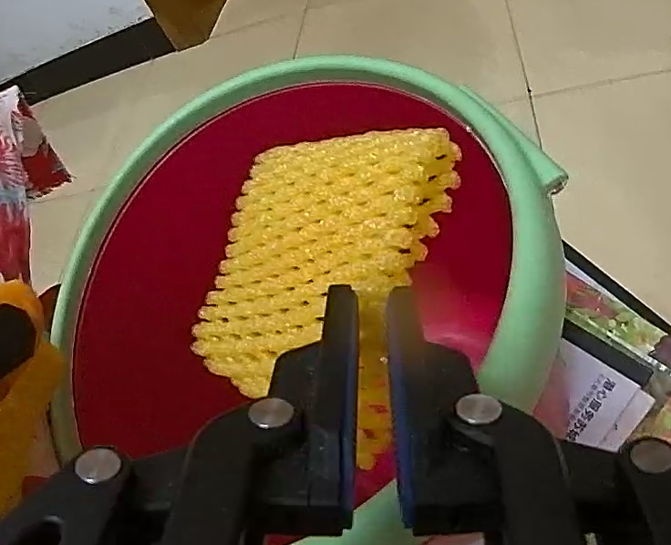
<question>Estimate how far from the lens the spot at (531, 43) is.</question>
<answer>It's 962 mm away.</answer>
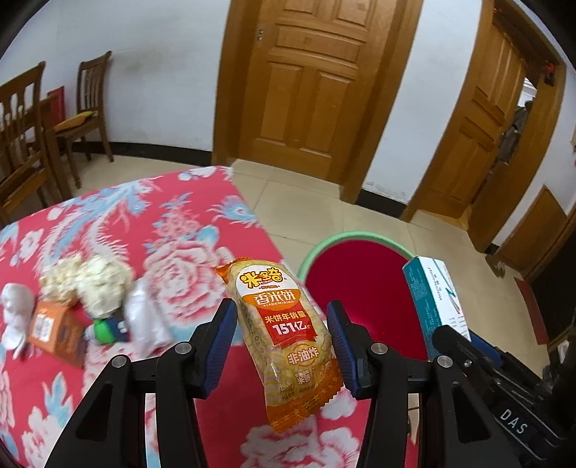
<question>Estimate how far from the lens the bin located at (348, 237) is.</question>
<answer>It's 362 mm away.</answer>
